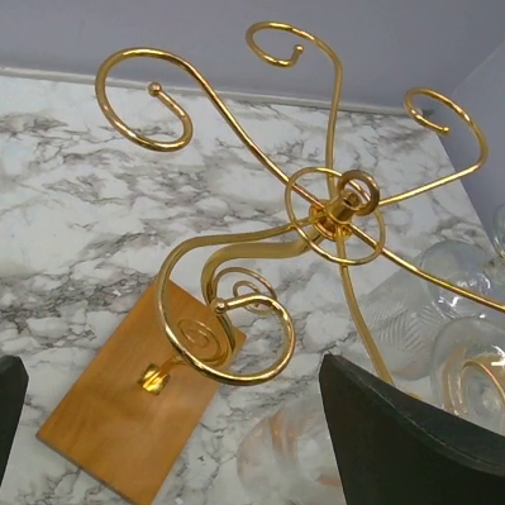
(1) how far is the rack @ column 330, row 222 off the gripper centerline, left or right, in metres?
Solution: From here, 0.072 metres right.
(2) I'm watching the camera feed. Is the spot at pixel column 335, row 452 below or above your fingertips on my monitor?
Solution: The spot at pixel column 335, row 452 appears below the fingertips in the shot.
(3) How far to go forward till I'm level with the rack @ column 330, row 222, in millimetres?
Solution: Approx. 102 millimetres.
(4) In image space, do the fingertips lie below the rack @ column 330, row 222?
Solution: Yes.
